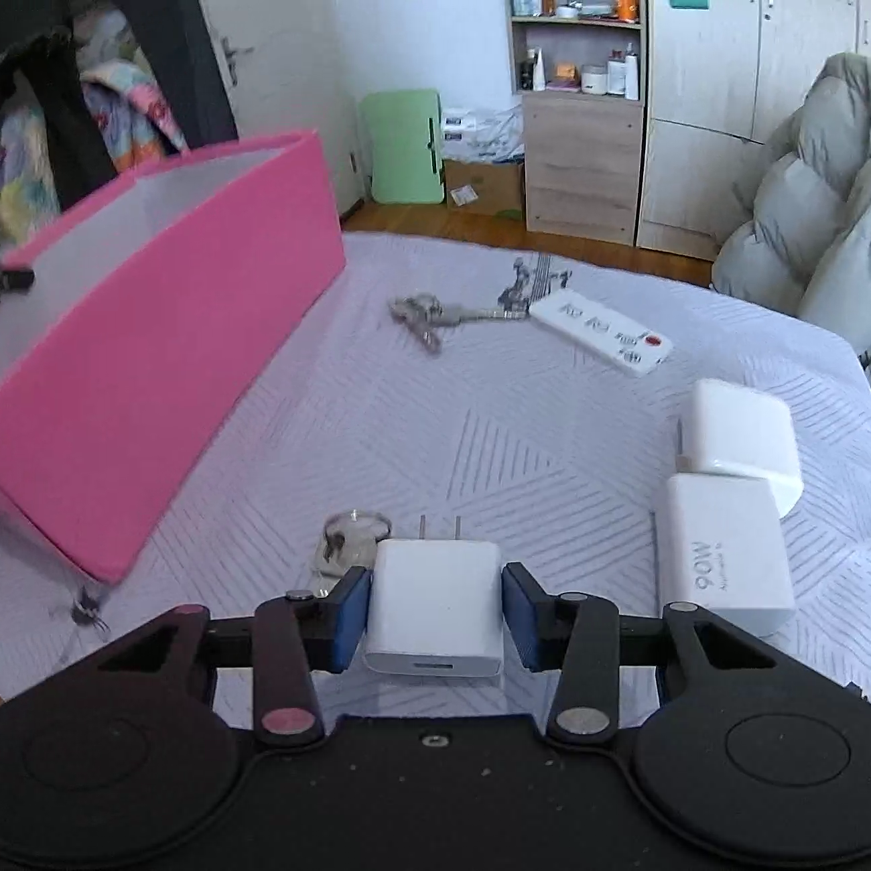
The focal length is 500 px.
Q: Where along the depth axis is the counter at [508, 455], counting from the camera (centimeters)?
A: About 22.4 cm.
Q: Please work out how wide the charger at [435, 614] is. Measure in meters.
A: Looks like 0.034 m.
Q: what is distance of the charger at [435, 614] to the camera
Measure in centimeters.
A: 12.3 cm.
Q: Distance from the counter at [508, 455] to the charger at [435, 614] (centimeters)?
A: About 11.4 cm.
